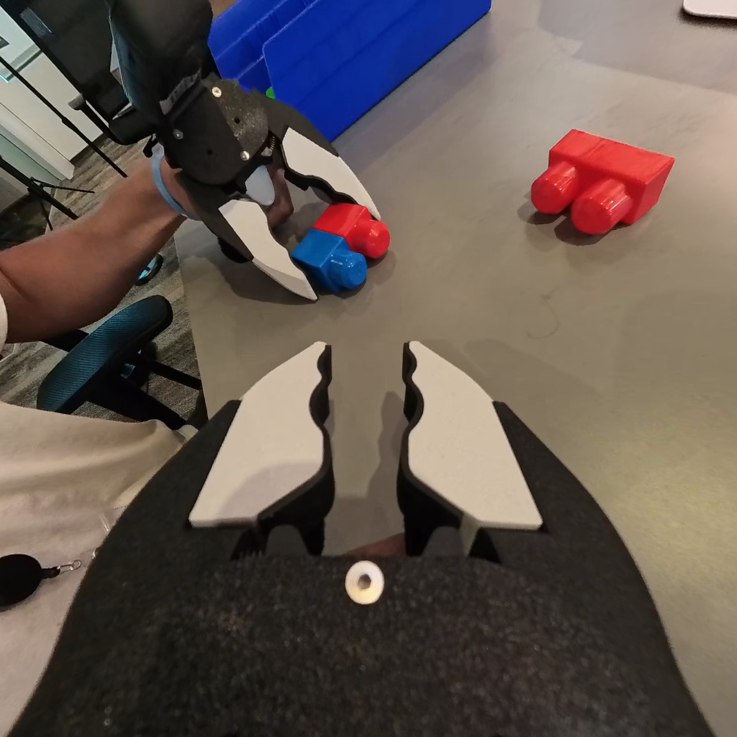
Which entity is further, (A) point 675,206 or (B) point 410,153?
(B) point 410,153

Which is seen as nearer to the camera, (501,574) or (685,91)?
(501,574)

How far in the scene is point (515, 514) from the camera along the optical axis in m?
0.063

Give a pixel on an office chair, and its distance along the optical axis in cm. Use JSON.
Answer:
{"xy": [103, 351], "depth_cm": 41.4}

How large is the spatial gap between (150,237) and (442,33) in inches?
15.42

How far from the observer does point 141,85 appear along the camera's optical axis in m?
0.170

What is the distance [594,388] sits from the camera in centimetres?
16.1

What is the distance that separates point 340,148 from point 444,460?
390mm

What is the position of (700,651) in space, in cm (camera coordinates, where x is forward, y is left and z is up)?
(11.3, -12.2, -10.4)

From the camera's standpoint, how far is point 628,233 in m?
0.190

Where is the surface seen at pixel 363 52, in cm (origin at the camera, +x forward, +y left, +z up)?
(31.6, 0.5, 32.3)

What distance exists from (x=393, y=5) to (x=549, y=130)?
0.691ft

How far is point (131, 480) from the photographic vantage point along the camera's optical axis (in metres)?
0.320

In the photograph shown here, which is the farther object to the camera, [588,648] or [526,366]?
[526,366]

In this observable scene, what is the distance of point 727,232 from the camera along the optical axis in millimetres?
170

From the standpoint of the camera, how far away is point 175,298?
1.716 meters

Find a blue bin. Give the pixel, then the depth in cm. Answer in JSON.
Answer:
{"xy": [359, 60], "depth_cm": 32.0}

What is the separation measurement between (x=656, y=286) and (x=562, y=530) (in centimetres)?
18.1

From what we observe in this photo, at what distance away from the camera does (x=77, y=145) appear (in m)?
3.727

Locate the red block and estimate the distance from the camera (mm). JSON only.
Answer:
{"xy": [351, 223], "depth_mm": 236}
